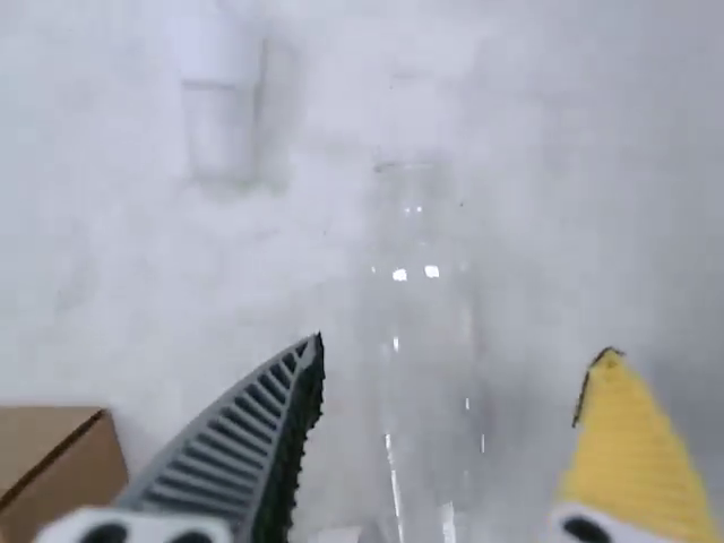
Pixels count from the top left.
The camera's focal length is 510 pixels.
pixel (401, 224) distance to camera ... 151mm
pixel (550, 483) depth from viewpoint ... 171mm
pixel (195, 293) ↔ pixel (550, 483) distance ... 133mm
